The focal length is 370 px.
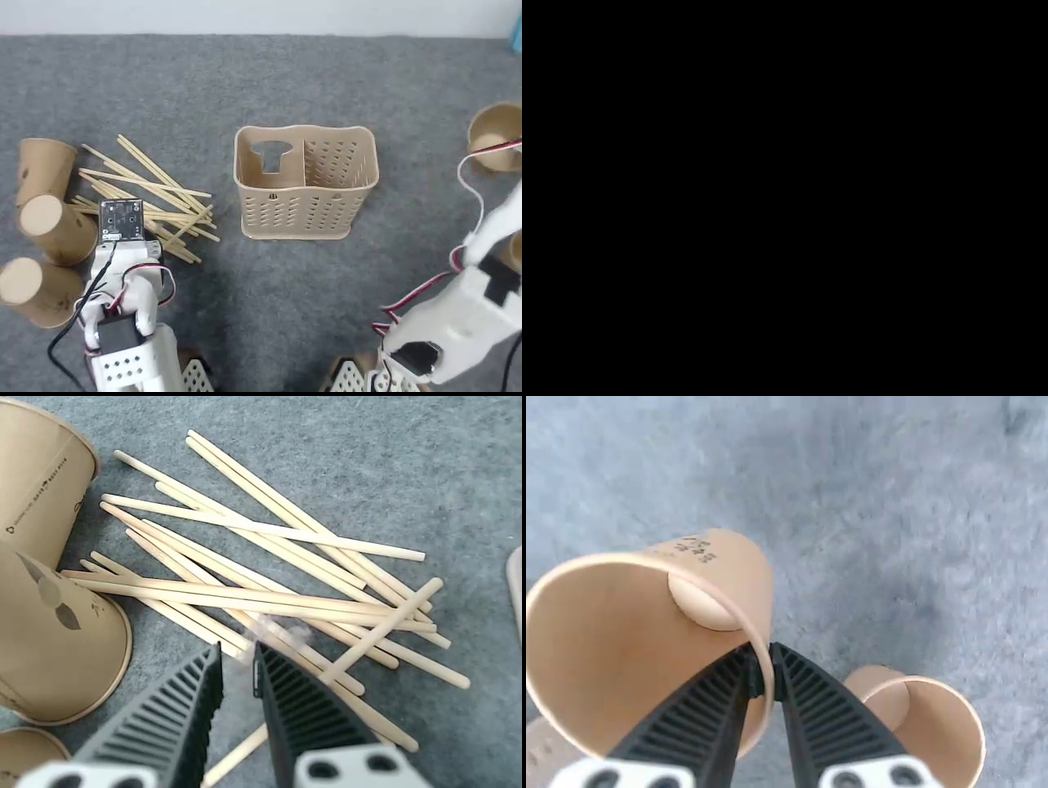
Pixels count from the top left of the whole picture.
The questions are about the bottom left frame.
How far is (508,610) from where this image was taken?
0.580 feet

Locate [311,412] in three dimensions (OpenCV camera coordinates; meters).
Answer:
(0.036, -0.113, 0.239)

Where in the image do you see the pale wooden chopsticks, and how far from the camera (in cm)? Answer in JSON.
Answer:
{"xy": [257, 579], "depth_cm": 19.5}

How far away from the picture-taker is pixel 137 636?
0.20 meters

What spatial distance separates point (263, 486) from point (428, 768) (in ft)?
0.54

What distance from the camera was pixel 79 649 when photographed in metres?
0.16

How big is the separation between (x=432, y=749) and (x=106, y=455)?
255mm

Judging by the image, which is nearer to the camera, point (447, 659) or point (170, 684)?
point (170, 684)

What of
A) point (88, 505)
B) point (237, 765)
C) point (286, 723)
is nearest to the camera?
point (286, 723)

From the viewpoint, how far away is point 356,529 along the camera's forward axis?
20.2 cm

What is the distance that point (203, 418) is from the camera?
0.25 meters

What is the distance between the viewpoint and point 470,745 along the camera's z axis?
6.21 inches

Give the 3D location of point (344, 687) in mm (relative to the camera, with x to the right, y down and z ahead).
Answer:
(40, 44, 164)

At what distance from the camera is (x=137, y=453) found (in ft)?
0.82

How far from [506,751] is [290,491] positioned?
0.17 meters

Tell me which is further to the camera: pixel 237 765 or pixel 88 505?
pixel 88 505

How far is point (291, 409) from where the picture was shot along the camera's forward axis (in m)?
0.24

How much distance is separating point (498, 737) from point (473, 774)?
0.063 feet
